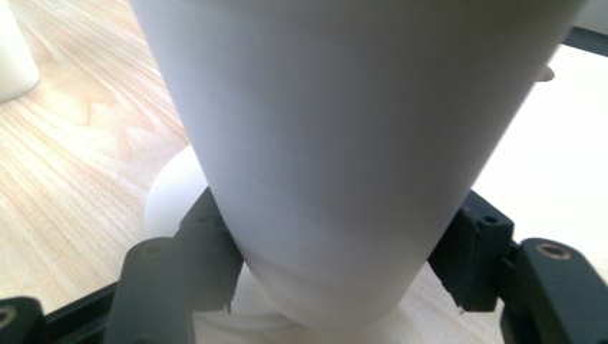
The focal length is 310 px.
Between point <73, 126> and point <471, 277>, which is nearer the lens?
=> Point <471, 277> is closer to the camera.
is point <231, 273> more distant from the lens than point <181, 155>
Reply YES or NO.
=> NO
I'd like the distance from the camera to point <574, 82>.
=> About 10.1 inches.
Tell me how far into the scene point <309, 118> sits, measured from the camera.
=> 1.6 inches, roughly.
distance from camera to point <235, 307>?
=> Its depth is about 4.2 inches.
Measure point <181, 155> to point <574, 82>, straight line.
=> I'd say 12.2 inches.
